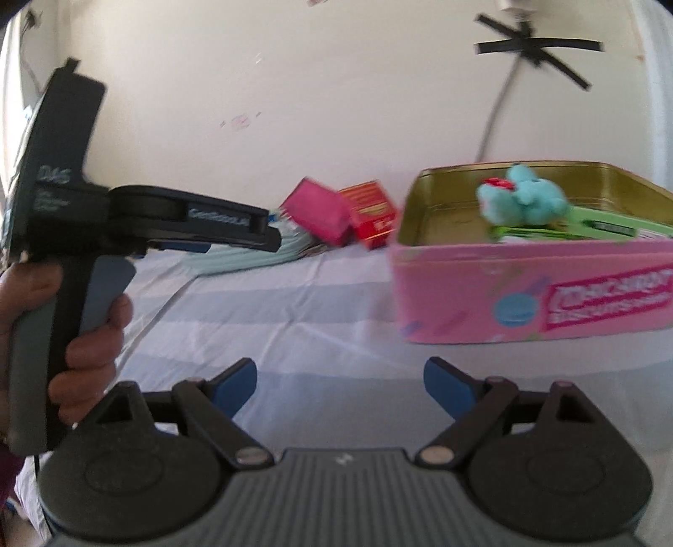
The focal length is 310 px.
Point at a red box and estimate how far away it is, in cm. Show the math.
Pixel: (372, 209)
Edge pixels: (350, 221), (394, 206)
Size in the image = sqrt((394 - 350)^2 + (221 - 206)^2) = 46 px
Real size: about 5.8 cm
Depth = focal length * real size / size in the image = 310 * 5.8 / 46 = 39.1 cm
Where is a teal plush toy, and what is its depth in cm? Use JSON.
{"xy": [522, 200], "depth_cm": 29.7}
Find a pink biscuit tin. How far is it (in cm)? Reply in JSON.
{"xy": [461, 287], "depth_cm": 18.3}
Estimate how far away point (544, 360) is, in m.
0.166
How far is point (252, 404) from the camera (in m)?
0.197
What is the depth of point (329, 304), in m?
0.285
